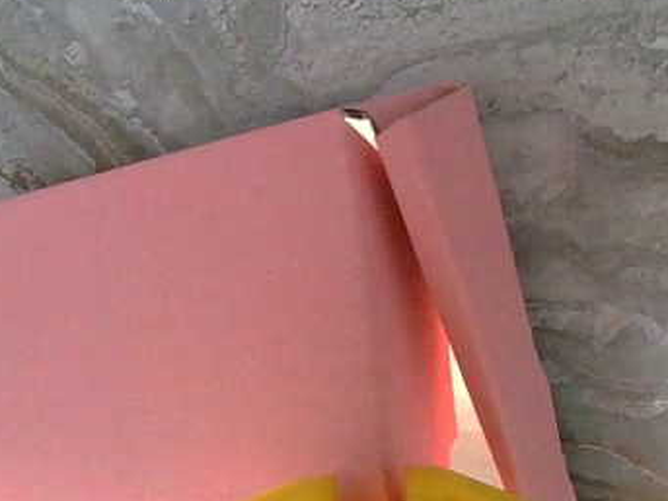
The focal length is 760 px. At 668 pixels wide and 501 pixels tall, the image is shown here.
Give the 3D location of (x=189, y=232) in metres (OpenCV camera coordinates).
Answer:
(-0.026, -0.003, 0.139)

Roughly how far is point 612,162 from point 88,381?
0.109 m

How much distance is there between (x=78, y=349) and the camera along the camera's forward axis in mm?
159

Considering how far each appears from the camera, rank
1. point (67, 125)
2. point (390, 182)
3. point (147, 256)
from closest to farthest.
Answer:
point (390, 182)
point (147, 256)
point (67, 125)

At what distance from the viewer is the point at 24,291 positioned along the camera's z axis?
16.8 centimetres

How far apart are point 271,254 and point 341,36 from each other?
3.9 centimetres

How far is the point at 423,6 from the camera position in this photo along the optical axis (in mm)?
120

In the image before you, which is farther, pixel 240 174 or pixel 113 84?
pixel 113 84

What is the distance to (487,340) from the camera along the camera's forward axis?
11.2cm

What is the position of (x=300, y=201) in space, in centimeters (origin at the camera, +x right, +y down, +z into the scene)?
(-0.5, -0.8, 12.4)

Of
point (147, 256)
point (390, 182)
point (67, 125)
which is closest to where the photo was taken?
point (390, 182)

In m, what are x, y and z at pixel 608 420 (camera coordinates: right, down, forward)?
(0.047, 0.029, 0.129)

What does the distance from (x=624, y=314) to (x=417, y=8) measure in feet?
0.195

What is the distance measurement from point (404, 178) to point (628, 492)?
70mm

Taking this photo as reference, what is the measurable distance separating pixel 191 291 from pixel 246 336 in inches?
0.60

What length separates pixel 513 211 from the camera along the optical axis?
12.5 cm

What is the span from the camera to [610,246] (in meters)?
0.118

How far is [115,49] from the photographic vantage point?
0.157 m

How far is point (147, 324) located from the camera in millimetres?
146

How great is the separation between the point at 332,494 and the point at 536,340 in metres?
0.057

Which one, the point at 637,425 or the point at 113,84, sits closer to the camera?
the point at 637,425

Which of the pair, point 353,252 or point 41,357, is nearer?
point 353,252

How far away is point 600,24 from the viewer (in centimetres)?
10.7
